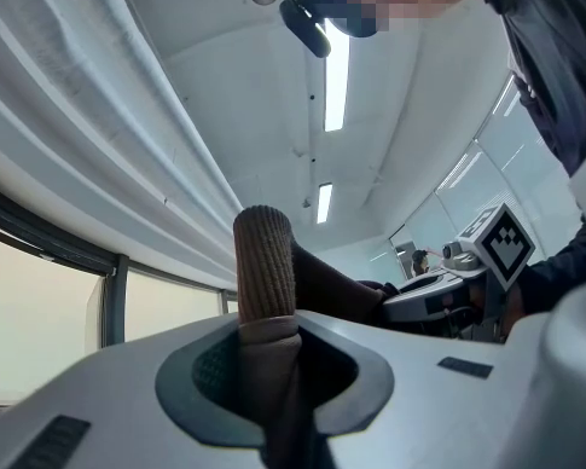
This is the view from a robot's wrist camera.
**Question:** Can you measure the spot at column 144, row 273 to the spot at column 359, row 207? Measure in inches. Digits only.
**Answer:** 174.0

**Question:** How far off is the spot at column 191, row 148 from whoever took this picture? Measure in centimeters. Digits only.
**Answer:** 63.6

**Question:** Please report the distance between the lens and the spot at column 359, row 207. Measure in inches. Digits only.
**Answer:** 173.8

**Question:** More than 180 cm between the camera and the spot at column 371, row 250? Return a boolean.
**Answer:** True

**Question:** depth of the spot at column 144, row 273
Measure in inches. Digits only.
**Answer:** 42.8

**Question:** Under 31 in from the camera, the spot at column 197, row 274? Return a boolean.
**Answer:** False

